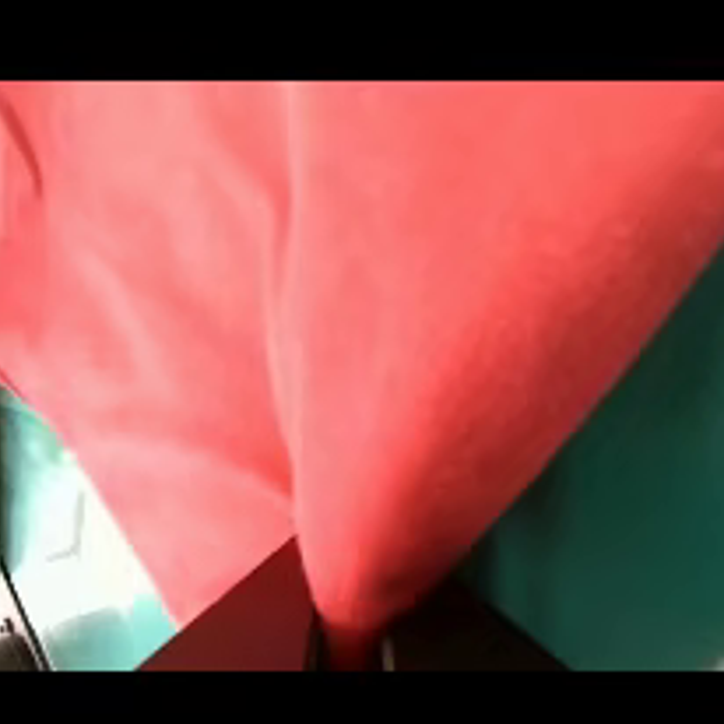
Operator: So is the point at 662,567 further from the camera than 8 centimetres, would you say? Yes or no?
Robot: yes
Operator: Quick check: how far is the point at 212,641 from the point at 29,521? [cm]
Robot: roughly 44.6 centimetres
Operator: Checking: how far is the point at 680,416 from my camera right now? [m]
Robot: Maybe 0.139 metres.
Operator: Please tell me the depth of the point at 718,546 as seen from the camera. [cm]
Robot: Estimated at 13.8 centimetres.
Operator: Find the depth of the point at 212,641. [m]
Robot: Looks like 0.107 metres.
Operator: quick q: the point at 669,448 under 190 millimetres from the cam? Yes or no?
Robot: yes
